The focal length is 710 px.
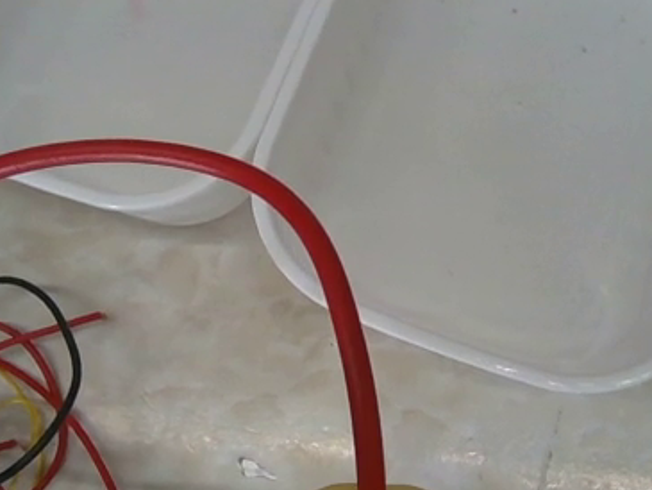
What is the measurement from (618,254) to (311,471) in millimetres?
155

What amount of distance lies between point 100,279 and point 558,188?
0.20 m

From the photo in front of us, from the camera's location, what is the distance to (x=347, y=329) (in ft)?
0.28

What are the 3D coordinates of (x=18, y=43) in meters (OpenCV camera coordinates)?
(-0.144, -0.094, 0.336)

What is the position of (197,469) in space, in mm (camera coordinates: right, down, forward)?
(-52, 91, 286)

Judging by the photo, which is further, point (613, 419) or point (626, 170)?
point (626, 170)

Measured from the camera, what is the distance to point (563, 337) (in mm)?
282

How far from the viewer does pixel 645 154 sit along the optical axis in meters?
0.30

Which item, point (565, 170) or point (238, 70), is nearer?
point (565, 170)

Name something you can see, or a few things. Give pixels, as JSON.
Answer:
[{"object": "red wire", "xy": [145, 154]}]

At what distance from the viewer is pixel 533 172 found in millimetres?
301

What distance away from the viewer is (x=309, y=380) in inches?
11.45

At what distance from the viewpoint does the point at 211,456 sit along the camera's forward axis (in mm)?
287

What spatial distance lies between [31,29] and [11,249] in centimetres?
10.6

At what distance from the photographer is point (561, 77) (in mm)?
311

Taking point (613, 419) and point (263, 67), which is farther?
point (263, 67)

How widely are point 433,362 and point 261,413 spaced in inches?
2.90

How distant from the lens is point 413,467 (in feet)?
0.91
